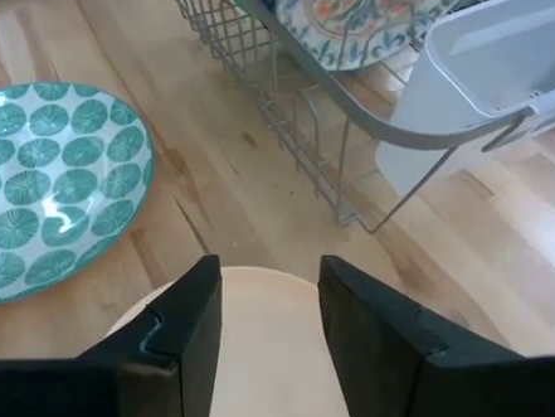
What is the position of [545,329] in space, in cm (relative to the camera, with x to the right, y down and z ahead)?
(17.8, 8.1, 28.7)

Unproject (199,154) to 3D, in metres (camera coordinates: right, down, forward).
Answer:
(-0.068, -0.047, 0.351)

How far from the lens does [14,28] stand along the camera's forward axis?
44.0 centimetres

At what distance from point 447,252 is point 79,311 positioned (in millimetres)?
265

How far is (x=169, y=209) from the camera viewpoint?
0.32 meters

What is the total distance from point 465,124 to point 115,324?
226 mm

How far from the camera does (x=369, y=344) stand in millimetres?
77

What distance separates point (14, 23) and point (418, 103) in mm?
466

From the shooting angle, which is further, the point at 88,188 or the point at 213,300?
the point at 88,188

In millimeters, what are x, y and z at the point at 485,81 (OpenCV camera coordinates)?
(141, -87, 288)

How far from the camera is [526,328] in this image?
0.28 meters

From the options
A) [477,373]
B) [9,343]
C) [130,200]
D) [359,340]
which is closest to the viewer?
[477,373]

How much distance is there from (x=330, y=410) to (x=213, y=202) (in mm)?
169

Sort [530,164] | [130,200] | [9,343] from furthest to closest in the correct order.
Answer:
[530,164] → [130,200] → [9,343]

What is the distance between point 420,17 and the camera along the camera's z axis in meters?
0.41

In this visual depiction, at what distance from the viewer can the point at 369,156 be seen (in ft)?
1.19

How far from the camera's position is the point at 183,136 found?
14.22 inches

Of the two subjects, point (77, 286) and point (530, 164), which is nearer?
point (77, 286)

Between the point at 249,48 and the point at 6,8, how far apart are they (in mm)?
304

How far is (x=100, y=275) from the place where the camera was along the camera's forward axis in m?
0.28

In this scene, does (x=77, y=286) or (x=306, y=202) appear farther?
(x=306, y=202)

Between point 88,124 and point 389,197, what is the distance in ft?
0.86

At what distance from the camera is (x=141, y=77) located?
40.4 cm
